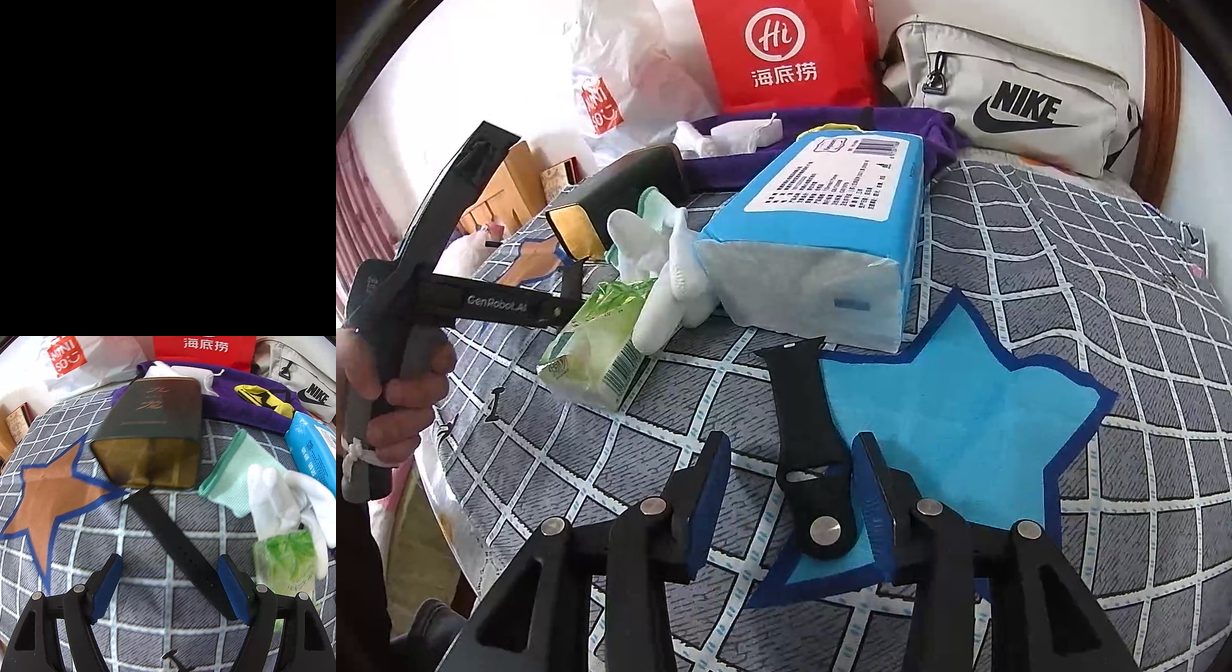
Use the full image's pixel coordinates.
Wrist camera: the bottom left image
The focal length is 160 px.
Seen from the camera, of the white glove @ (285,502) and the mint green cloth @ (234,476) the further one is the mint green cloth.
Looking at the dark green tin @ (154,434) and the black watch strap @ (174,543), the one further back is the black watch strap.
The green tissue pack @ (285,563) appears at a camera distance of 8.5 cm.
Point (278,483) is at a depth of 9.2 cm.
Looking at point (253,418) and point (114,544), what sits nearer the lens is point (114,544).
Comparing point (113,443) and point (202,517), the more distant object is point (202,517).
